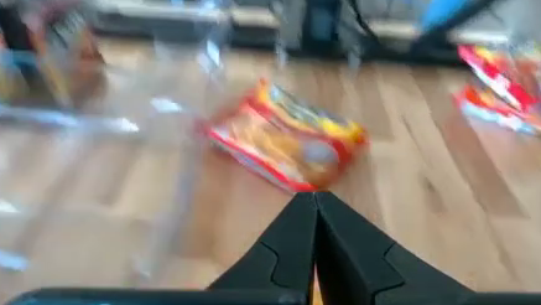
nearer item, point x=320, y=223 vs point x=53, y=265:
Point x=320, y=223
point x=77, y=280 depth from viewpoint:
27.6cm
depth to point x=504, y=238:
32.6cm
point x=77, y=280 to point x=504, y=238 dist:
32.8cm
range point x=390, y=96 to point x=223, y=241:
31.5cm
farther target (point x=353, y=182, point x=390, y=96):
Point x=390, y=96
